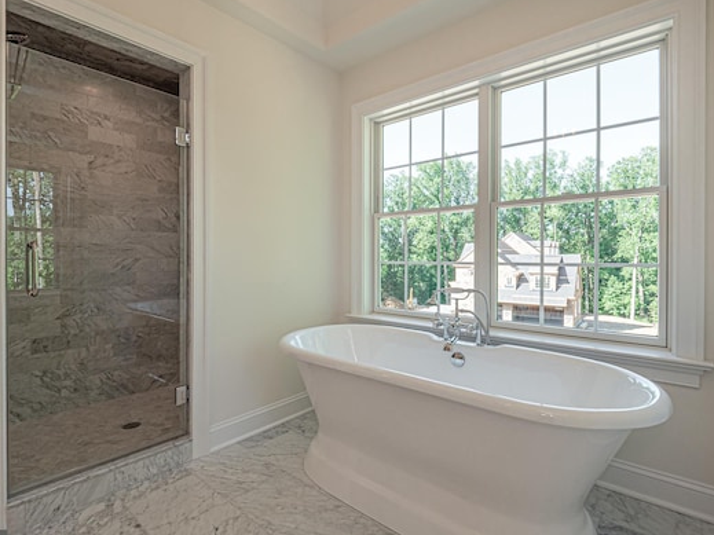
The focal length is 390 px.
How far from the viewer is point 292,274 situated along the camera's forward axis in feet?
9.04

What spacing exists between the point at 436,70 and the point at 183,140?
164 cm

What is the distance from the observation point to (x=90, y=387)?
264cm

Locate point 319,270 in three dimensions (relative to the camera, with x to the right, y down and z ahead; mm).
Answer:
(-287, 21, 2963)

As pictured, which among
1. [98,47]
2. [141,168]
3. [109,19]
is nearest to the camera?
[109,19]

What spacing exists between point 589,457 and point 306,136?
8.16ft

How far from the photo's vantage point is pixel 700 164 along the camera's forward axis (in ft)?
5.56

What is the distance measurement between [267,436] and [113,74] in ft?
8.75

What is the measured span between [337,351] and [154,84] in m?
2.17

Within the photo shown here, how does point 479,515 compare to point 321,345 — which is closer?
point 479,515

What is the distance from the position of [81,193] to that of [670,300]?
3.47 m

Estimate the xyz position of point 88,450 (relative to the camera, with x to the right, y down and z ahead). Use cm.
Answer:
(-140, 95, 199)

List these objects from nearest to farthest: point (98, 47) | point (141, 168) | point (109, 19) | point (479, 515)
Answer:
1. point (479, 515)
2. point (109, 19)
3. point (98, 47)
4. point (141, 168)

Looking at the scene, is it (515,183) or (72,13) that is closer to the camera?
(72,13)

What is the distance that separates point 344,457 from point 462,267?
1377mm

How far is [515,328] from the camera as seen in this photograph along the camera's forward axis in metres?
2.31

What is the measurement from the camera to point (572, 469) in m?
1.29

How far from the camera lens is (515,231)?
2341mm

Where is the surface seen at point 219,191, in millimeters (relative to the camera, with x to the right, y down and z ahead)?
(-821, -451, 2292)

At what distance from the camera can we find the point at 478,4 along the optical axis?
7.40ft

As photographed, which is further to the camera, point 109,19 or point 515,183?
point 515,183

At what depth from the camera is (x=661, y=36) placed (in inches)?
73.4

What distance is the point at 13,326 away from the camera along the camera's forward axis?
189 cm
